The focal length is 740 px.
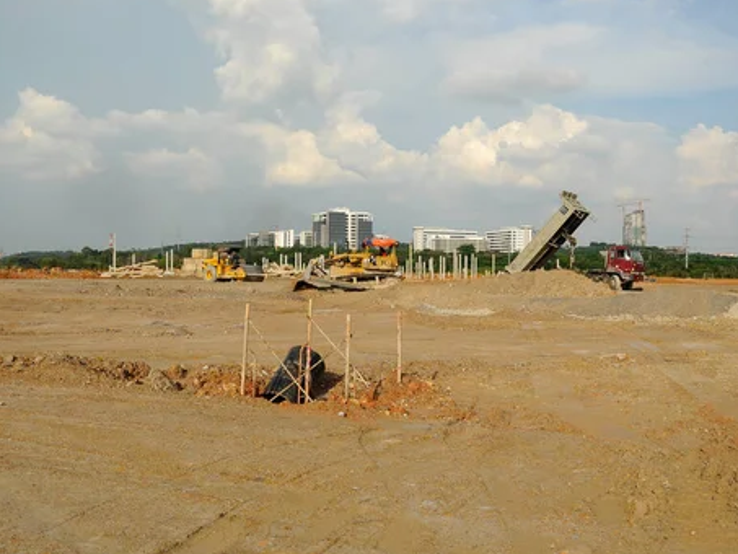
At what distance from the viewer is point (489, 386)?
48.3 feet

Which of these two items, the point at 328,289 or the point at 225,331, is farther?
the point at 328,289

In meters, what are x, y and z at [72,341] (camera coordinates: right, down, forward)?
(-8.15, 1.77, 20.63)

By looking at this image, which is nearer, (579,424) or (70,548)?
(70,548)

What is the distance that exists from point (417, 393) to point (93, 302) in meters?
22.1

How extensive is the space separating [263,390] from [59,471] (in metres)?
6.02

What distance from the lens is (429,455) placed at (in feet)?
32.0

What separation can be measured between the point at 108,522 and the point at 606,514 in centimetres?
490

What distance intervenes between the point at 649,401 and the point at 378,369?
5697 millimetres

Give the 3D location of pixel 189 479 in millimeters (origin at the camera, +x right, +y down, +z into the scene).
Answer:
(-2011, 2280, 8398)

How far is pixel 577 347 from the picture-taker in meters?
19.7

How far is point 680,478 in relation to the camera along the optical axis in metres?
8.81

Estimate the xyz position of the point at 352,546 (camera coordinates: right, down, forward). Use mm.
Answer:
(-143, 2384, 6581)

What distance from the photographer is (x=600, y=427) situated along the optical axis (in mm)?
11776

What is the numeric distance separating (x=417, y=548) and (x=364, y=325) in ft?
59.9

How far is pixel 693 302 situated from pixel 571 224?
584cm

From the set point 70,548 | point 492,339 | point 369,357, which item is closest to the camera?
point 70,548

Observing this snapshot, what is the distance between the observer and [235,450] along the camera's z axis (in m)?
9.71

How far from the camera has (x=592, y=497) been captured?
809cm

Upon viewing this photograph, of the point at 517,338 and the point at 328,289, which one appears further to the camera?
the point at 328,289

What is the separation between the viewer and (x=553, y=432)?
11.2 meters

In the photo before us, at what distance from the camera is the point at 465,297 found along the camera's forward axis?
29.3 meters

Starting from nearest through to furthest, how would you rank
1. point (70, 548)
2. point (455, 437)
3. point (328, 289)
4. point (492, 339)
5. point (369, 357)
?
1. point (70, 548)
2. point (455, 437)
3. point (369, 357)
4. point (492, 339)
5. point (328, 289)
